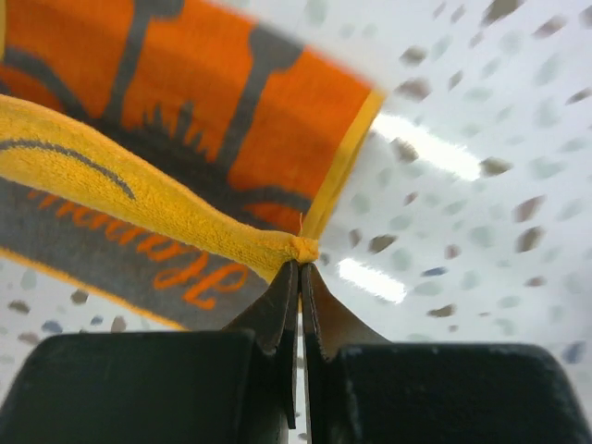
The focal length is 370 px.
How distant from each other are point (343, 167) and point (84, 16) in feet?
0.649

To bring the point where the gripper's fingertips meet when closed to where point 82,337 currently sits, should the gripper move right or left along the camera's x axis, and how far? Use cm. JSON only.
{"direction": "left", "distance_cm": 1.9}

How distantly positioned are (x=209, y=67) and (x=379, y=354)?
0.249 meters

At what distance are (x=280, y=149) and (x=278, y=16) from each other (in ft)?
0.280

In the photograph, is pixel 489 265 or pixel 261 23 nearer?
pixel 261 23

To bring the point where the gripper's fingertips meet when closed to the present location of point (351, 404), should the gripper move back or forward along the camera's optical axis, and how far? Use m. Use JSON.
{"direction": "back", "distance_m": 0.117}

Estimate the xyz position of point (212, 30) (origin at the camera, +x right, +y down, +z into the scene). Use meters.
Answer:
(-0.060, -0.129, 0.236)

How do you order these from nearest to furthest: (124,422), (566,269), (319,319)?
(124,422)
(319,319)
(566,269)

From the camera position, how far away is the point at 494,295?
0.899 ft

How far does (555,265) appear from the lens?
0.264 meters

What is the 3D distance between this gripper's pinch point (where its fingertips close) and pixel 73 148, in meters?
0.117

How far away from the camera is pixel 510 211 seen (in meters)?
0.257

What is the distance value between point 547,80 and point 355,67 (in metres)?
0.124

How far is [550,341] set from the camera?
280mm

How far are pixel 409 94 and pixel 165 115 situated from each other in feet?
0.547

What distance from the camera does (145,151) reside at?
25.8cm

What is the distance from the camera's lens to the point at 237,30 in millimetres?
237

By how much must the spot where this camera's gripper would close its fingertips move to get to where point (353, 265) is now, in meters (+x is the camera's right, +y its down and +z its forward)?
(0.040, 0.010, 0.127)

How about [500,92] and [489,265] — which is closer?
[500,92]

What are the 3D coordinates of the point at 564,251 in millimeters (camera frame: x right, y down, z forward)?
(190, 17, 261)

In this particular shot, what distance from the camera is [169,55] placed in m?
0.240

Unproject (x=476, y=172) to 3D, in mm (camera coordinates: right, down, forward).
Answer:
(121, -38, 251)

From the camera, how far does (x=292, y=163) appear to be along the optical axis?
0.252m

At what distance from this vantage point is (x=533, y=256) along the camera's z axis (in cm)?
26.4

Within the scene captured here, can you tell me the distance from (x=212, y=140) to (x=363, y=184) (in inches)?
4.35

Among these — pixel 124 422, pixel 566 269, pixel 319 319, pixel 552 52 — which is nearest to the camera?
pixel 124 422

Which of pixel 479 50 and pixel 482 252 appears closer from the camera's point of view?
pixel 479 50
